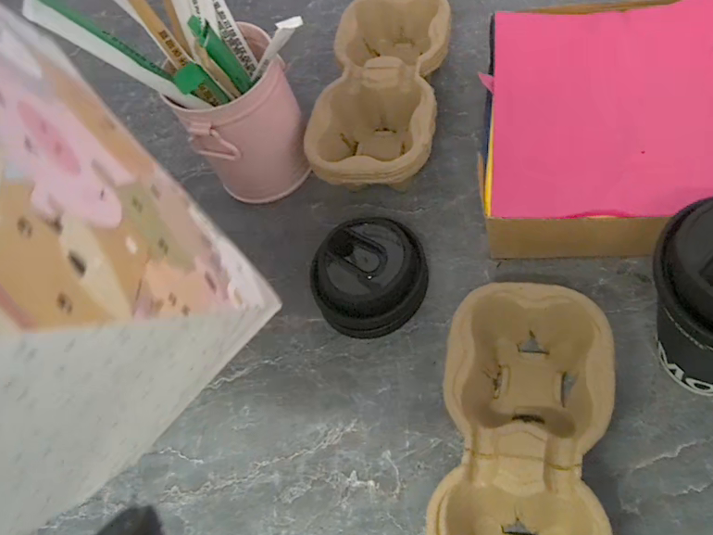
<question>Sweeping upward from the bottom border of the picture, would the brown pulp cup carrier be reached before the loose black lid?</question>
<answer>Yes.</answer>
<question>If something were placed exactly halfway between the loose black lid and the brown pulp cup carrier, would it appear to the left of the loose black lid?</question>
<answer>No.</answer>
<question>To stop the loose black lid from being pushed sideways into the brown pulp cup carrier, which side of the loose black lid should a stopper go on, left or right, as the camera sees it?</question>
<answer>Right.</answer>
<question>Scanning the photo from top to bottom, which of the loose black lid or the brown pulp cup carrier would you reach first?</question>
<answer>The loose black lid.</answer>
